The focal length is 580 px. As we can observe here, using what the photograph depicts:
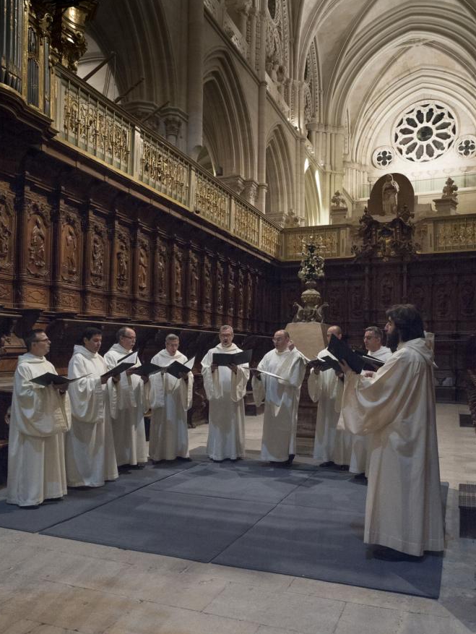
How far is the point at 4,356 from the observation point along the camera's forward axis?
279 inches

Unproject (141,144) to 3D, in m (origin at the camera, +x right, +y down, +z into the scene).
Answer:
(-1.70, -3.04, 10.18)

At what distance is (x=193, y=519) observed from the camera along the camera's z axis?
499 cm

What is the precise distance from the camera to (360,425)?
14.1 feet

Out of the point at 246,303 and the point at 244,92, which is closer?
the point at 246,303

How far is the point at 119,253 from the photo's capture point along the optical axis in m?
9.61

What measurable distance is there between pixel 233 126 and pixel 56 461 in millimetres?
15919

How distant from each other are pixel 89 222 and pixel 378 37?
2677cm

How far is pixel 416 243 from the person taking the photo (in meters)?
16.7

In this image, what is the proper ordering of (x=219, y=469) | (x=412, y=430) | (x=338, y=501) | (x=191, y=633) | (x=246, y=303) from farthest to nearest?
(x=246, y=303), (x=219, y=469), (x=338, y=501), (x=412, y=430), (x=191, y=633)

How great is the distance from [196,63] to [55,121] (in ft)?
25.5

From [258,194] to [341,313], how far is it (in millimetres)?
5333

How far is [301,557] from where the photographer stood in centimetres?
411

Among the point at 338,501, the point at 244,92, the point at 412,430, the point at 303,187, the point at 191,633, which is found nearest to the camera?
the point at 191,633

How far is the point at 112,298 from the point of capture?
30.3 feet

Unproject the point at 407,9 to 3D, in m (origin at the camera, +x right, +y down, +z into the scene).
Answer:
(8.54, -15.47, 29.22)

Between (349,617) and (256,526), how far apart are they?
1.70 m

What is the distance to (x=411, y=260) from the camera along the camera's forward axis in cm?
1666

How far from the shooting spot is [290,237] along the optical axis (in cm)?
1836

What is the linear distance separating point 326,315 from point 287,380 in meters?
10.2

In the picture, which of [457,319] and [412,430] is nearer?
[412,430]

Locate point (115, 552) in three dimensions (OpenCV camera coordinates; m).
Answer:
(-0.88, 1.70, 4.14)

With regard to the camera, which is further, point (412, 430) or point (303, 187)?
point (303, 187)
